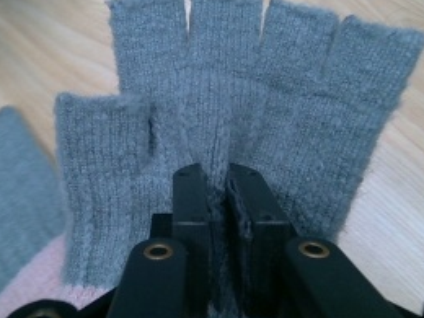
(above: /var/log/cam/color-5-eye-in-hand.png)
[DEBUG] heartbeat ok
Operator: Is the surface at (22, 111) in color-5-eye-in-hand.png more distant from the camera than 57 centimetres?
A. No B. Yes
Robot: A
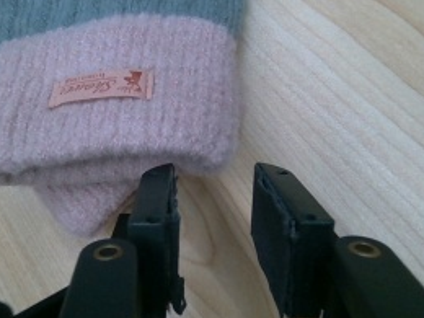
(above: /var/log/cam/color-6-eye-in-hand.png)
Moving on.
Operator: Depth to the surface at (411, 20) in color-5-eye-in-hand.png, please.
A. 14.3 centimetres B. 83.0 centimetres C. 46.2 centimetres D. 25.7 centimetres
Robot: D
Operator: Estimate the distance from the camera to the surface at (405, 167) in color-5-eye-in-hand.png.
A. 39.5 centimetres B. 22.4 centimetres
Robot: B
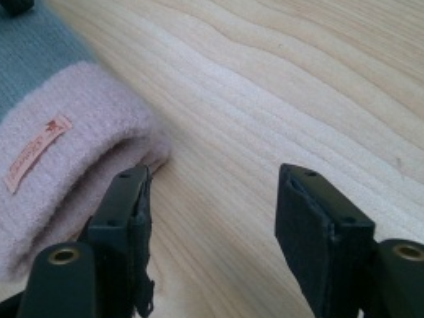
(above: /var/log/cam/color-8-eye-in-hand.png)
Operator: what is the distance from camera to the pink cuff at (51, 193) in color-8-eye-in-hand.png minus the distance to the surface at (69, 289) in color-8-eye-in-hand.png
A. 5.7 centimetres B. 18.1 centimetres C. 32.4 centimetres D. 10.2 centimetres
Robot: A
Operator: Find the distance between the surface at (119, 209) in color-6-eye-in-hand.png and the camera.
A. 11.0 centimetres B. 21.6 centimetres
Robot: A
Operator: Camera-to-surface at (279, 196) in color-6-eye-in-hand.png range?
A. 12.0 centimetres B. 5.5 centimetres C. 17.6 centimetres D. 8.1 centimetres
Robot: D
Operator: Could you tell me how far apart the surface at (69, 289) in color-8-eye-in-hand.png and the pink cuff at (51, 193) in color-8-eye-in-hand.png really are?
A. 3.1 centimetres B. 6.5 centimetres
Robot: B
